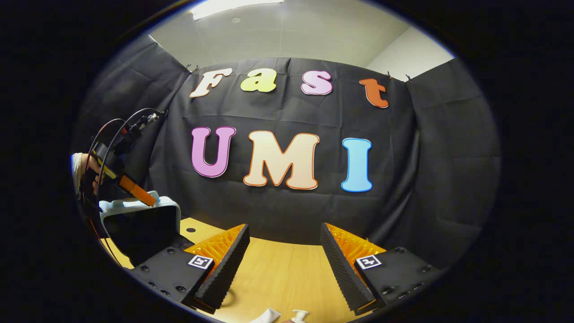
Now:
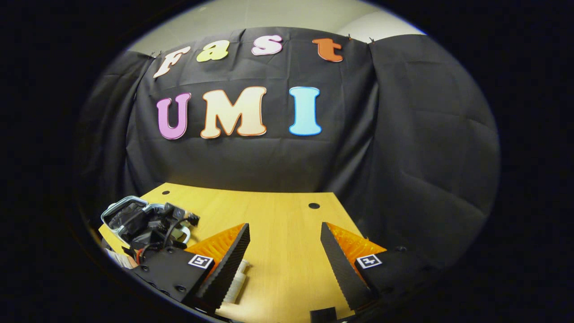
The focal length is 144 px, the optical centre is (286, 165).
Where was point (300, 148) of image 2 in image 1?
[350, 205]
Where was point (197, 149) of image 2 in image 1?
[237, 194]
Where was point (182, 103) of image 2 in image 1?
[224, 139]
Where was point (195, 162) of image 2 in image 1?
[231, 207]
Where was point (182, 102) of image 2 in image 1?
[224, 137]
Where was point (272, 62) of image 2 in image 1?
[324, 105]
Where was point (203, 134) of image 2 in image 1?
[247, 181]
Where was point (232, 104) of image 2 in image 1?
[282, 151]
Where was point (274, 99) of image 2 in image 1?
[327, 150]
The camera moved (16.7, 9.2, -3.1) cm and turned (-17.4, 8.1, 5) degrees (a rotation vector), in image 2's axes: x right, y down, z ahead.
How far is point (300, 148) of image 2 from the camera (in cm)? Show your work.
Same point in image 1: (350, 205)
Lens distortion: too large to triangulate
Estimated depth: about 78.2 cm
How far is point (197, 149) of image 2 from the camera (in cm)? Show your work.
Same point in image 1: (237, 194)
Lens distortion: too large to triangulate
Estimated depth: about 73.4 cm
